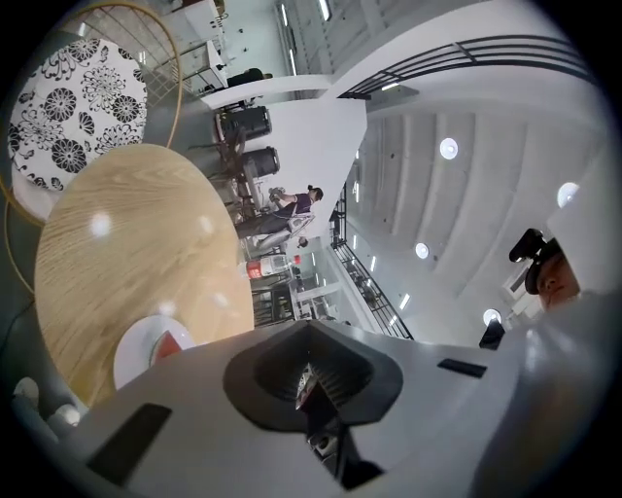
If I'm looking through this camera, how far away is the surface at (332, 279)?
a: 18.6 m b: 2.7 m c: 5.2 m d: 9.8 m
c
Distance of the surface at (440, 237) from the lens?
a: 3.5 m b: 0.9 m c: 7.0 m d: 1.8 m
a
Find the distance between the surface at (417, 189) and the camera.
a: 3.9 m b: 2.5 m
a
